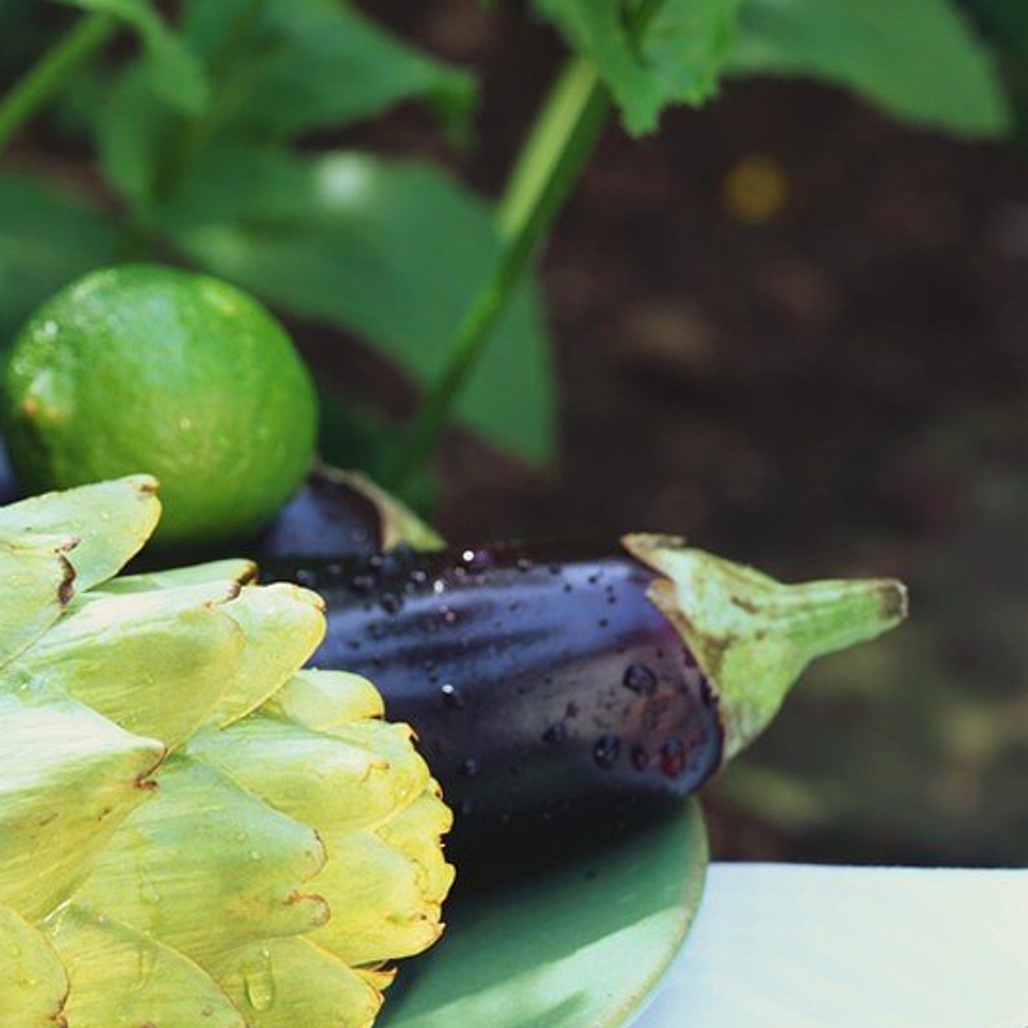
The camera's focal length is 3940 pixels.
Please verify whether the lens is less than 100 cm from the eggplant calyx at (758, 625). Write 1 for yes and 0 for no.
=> 1
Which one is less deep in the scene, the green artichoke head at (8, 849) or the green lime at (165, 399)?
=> The green artichoke head
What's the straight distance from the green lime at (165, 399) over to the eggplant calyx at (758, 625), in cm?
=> 12.0 cm
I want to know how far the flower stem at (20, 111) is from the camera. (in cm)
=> 91.6 cm
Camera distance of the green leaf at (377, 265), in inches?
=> 40.9 in
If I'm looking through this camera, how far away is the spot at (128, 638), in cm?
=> 62.9 cm
